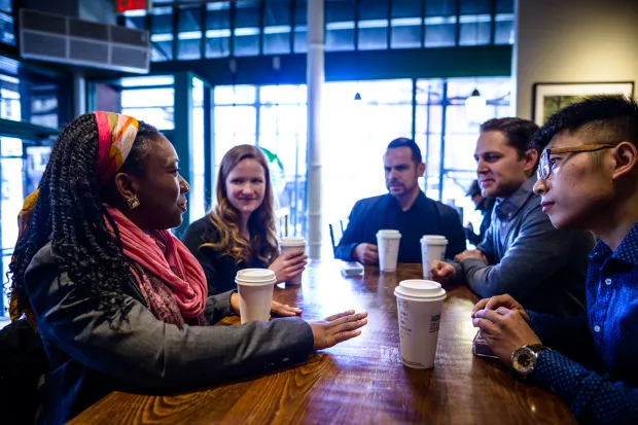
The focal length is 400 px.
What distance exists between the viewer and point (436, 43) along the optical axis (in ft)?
17.7

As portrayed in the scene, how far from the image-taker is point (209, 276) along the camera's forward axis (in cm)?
195

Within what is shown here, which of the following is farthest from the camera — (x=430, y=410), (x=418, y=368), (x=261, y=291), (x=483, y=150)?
(x=483, y=150)

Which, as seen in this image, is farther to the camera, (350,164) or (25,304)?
(350,164)

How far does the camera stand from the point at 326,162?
522 centimetres

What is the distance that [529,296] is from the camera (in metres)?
1.64

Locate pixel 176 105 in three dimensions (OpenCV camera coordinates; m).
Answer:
(-1.92, -1.44, 5.41)

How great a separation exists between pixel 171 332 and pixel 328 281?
111 centimetres

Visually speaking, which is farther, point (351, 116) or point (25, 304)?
point (351, 116)

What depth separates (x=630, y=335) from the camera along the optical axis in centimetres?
95

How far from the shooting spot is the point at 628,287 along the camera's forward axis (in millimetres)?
1031

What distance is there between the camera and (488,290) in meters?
1.65

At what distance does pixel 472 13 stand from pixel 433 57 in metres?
0.79

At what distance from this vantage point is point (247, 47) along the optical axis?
5.88m

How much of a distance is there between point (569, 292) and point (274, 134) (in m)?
5.26

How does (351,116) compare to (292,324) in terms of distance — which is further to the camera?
(351,116)

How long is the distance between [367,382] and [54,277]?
2.46 ft

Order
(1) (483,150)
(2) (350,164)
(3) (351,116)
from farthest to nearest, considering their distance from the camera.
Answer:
(2) (350,164), (3) (351,116), (1) (483,150)

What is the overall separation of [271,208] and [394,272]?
0.79 metres

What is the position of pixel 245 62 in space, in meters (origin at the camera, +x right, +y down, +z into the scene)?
(-1.06, -2.16, 5.79)

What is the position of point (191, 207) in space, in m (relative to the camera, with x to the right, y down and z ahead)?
(-1.85, -0.07, 5.84)

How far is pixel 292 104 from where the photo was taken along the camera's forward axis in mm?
6066

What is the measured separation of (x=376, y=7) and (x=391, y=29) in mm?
385
